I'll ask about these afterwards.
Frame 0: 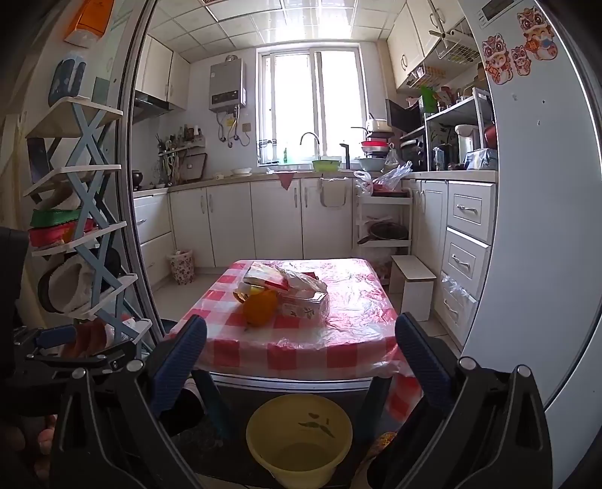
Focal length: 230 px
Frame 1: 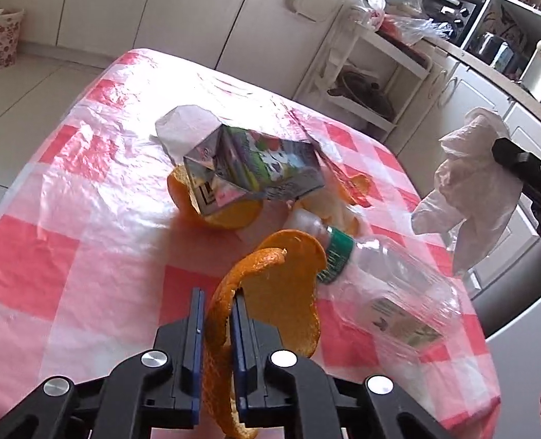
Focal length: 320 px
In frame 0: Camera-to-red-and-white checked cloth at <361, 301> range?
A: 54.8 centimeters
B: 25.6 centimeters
A
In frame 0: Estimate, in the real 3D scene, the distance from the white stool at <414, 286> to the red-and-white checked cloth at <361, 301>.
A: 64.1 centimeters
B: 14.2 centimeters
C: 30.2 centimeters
A
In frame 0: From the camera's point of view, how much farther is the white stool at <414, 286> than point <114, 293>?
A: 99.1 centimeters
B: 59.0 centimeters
B
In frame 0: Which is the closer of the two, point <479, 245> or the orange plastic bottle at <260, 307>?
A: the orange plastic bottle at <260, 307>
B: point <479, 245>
A
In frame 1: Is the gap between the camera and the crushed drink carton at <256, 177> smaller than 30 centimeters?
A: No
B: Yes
B
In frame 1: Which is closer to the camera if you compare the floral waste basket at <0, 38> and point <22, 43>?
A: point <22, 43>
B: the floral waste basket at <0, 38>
B
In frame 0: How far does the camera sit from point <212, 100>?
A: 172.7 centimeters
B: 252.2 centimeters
A
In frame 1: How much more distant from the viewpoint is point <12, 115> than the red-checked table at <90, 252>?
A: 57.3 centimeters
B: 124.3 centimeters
A
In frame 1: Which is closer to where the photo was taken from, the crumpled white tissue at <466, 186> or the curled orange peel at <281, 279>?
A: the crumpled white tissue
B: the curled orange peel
B
